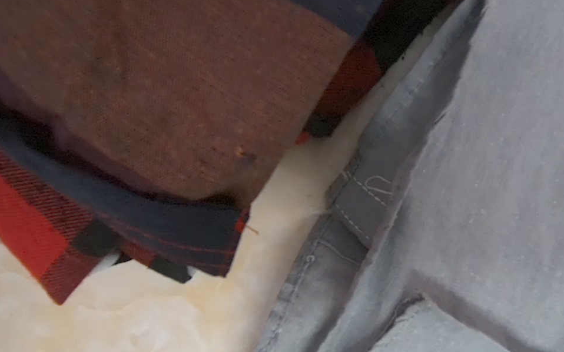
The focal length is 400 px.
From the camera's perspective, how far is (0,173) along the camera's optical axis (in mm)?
152

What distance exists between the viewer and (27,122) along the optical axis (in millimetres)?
105

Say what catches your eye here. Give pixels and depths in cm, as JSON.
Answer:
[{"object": "plaid shirt", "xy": [8, 198], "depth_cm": 15.3}]

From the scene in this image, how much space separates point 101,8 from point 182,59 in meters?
0.017

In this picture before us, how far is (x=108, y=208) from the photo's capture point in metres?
0.107

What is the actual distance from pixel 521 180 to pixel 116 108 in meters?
0.159

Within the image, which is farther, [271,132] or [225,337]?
[225,337]

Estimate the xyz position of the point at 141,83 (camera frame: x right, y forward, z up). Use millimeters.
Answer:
(-28, 98, 17)

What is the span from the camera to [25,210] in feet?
0.499

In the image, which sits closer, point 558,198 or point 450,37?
point 450,37

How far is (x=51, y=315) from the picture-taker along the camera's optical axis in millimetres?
192

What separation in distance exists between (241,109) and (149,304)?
0.403ft

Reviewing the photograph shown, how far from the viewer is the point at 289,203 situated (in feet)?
0.602

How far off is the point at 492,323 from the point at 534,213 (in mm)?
53

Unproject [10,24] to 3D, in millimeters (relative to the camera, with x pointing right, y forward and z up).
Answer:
(-50, 98, 26)

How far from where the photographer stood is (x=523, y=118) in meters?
0.166

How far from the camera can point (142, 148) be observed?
99mm

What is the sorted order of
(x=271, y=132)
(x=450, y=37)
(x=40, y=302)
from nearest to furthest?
(x=271, y=132), (x=450, y=37), (x=40, y=302)
